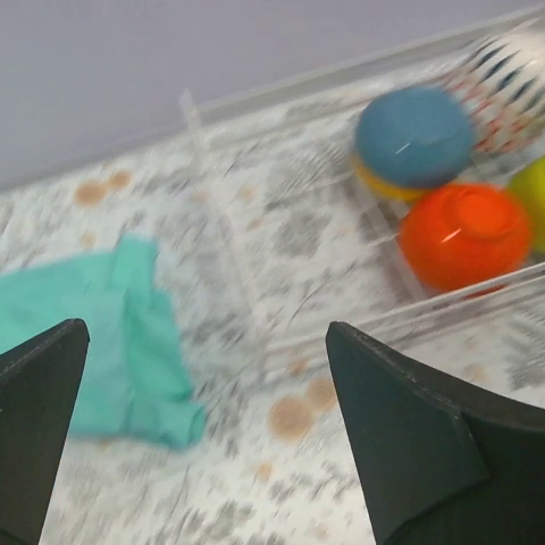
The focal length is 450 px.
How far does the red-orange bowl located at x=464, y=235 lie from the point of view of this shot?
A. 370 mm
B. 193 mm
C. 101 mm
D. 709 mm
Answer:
A
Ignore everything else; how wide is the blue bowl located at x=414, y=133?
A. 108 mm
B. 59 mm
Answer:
A
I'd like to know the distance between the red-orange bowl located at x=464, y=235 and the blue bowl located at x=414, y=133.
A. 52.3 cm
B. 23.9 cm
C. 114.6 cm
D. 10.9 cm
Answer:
D
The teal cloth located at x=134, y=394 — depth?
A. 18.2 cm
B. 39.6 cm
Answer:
B
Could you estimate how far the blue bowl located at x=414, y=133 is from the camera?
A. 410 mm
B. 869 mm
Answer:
A
